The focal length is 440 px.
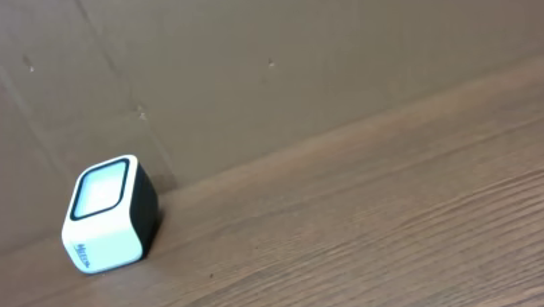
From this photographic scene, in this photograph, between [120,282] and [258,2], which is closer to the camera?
[120,282]

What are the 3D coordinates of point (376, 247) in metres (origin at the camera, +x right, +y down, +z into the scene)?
(0.094, 0.083, 0.380)

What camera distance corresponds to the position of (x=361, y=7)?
22.62 inches

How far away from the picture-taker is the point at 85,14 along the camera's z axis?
1.865ft

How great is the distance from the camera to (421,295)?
12.41 inches

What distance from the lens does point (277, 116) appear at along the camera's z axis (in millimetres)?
630

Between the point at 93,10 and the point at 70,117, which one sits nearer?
the point at 93,10

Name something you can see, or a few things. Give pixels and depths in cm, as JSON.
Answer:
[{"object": "scanner", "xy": [109, 217], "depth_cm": 50.2}, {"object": "brown cardboard wall", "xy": [273, 30], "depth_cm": 58.3}]

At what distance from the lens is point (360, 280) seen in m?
0.351

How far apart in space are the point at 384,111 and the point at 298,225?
0.260 metres

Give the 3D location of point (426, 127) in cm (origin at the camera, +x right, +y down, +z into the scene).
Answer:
(19.5, -3.3, 54.2)

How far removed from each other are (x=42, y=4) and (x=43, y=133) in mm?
173

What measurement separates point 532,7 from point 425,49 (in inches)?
6.09

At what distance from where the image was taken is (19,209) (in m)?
0.671

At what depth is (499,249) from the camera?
325 millimetres

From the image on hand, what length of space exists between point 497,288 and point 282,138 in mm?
395

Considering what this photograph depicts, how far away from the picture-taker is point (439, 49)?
0.600 m

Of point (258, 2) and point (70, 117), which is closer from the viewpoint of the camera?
point (258, 2)
